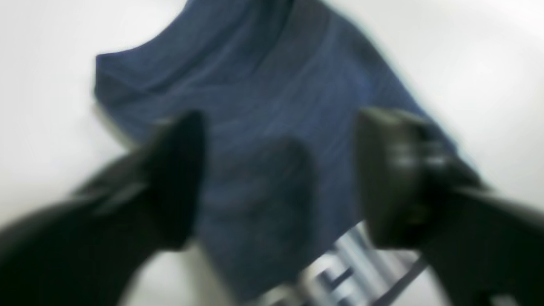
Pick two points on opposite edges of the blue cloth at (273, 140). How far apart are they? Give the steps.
True size ≈ 22.2 cm
Endpoints: (178, 17), (394, 298)
Size in the image = sqrt((394 - 178)^2 + (298 - 17)^2) = 354 px
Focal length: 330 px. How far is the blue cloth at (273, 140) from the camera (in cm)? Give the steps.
Depth = focal length * true size / size in the image = 330 * 22.2 / 354 = 20.7 cm
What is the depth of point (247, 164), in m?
0.205
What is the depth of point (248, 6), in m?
0.220
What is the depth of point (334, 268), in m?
0.186
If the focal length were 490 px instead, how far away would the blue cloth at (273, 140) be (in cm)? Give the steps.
Depth = focal length * true size / size in the image = 490 * 22.2 / 354 = 30.7 cm
